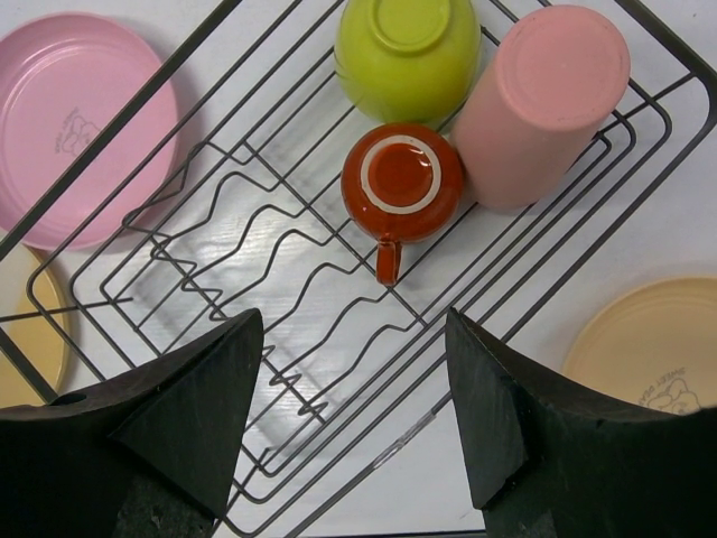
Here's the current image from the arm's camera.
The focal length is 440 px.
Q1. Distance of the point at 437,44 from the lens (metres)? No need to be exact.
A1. 0.28 meters

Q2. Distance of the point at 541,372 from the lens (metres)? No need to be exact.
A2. 0.09 meters

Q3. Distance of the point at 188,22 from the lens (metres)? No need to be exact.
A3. 0.38 meters

